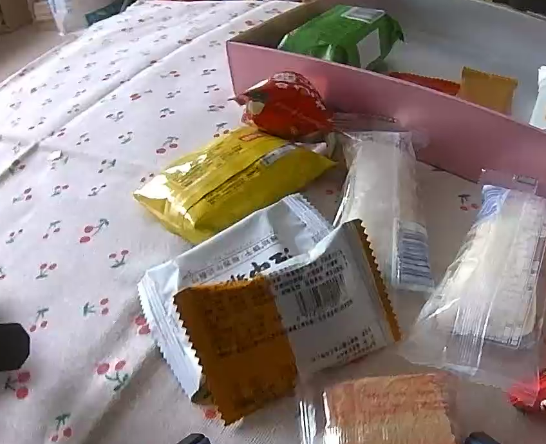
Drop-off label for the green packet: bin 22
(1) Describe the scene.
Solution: Several wrapped snack packets in various colours lie on a white tablecloth with a cherry print. Behind them is an open pink-sided box with more packets inside. Some of the packets are in clear wrappers.
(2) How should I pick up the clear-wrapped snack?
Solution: Grip it gently around the middle so the contents don't get crushed.
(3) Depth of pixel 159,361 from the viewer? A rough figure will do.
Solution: Depth: 177 mm.
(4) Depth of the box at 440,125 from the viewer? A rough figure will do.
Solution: I'd say 234 mm.
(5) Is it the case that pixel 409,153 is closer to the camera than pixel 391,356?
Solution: no
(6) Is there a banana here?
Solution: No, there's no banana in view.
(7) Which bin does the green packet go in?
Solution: The green packet goes in bin 22.
